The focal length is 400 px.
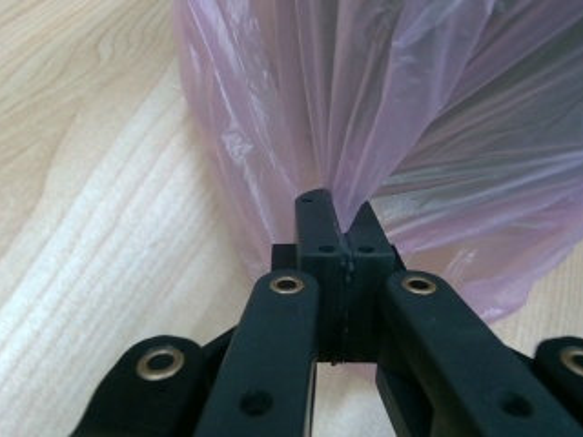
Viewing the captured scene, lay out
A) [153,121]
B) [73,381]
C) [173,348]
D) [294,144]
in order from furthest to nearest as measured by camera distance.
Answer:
[153,121]
[294,144]
[73,381]
[173,348]

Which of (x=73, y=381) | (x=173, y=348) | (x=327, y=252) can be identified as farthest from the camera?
(x=73, y=381)

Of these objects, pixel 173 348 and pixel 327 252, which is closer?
pixel 173 348

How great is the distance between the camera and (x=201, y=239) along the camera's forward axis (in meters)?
0.154

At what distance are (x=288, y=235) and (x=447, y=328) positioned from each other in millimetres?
91

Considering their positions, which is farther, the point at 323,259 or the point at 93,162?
the point at 93,162

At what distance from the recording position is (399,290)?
0.245 feet

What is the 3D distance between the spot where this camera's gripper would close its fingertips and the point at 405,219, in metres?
0.043

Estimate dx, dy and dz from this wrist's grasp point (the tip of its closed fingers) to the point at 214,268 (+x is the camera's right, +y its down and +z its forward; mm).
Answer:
(-40, 11, 35)

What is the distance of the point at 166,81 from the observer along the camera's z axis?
195 millimetres

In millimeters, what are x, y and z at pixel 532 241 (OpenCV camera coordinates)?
(102, 10, 164)

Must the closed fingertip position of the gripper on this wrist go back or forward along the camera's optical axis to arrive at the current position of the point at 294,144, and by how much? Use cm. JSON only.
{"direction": "forward", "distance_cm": 3.8}

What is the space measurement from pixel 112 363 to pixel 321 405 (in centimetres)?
6.9

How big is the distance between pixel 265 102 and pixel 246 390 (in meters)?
0.129

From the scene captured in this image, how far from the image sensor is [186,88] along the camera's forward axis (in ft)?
0.626

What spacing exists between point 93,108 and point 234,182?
7.8cm

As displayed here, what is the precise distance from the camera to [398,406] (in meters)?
0.071

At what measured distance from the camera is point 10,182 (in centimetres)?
15.6

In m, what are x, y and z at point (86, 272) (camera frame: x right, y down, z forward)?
(-0.073, 0.019, 0.141)

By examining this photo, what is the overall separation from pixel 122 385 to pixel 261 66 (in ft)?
0.447

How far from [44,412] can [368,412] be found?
10.0cm

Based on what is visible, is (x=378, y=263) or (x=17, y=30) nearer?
(x=378, y=263)

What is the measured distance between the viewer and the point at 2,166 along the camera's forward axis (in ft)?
0.521

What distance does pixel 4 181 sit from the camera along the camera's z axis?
15.5cm

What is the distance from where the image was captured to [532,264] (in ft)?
0.534

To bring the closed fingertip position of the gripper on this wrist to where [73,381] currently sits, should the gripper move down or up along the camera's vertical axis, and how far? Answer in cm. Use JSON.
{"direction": "down", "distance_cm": 4.3}

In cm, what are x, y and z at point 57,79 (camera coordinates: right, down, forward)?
(-11.0, -6.6, 18.6)
